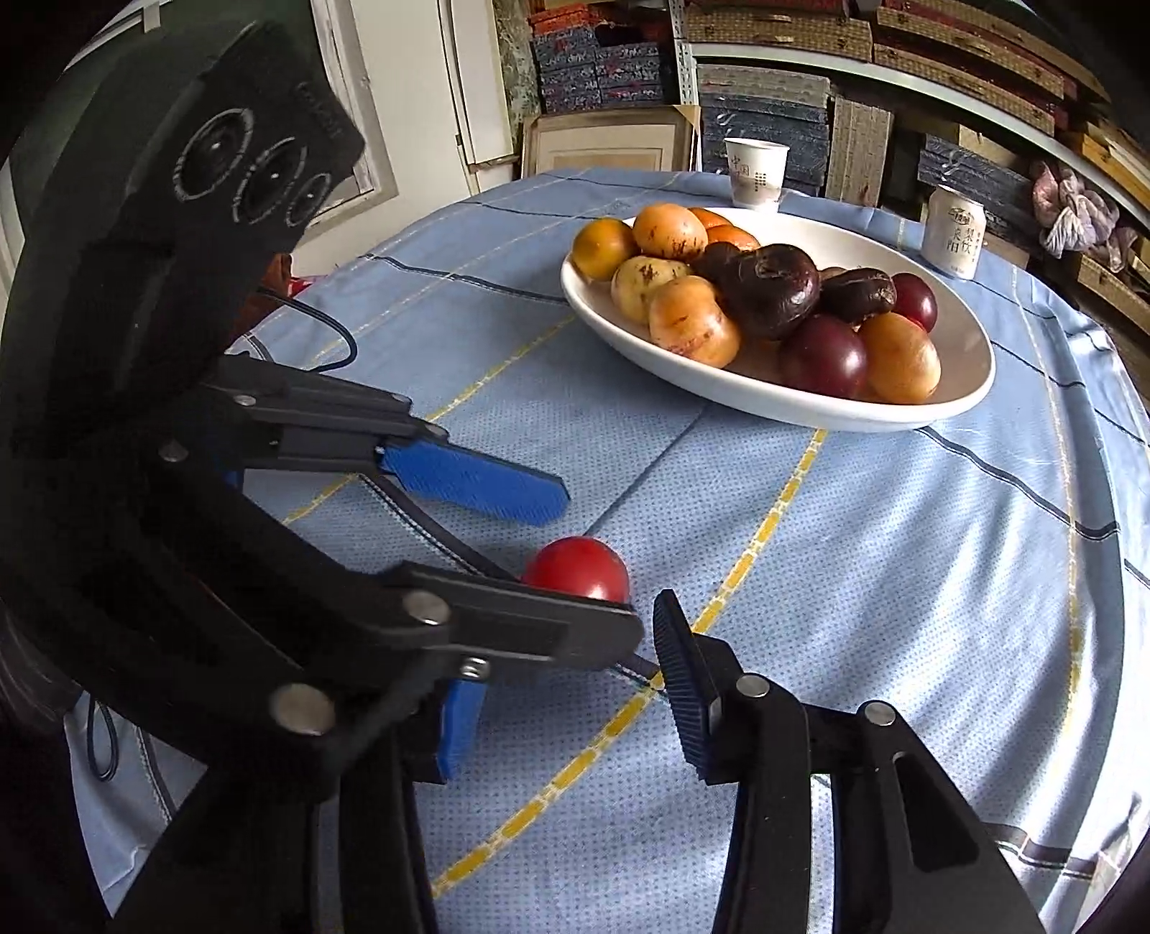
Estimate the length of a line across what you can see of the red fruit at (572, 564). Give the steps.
Physical size ~ 2.6 cm
Opposite edges: (533, 558), (627, 574)
Apparent size = sqrt((627 - 533)**2 + (574 - 558)**2) = 95 px
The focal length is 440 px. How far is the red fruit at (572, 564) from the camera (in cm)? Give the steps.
Distance = focal length * physical size / apparent size = 440 * 2.6 / 95 = 12.0 cm
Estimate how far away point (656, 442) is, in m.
0.178
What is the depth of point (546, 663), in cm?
7.5
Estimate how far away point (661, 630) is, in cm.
10.4
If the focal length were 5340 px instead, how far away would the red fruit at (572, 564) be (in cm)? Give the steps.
Distance = focal length * physical size / apparent size = 5340 * 2.6 / 95 = 146.1 cm
